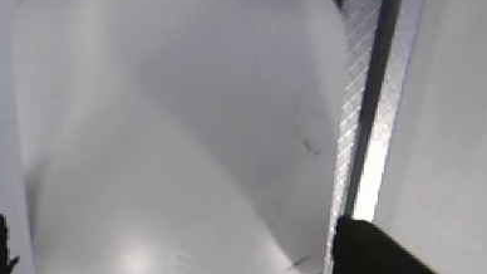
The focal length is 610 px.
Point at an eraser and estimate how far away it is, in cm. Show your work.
Position in the image: (177, 169)
Edge pixels: (29, 207), (330, 207)
Size in the image = 330 - 29 = 301 px
True size ≈ 6.1 cm
Depth = focal length × true size / size in the image = 610 × 6.1 / 301 = 12.4 cm
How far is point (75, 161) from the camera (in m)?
0.121
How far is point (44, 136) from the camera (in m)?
0.120
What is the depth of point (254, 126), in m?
0.118
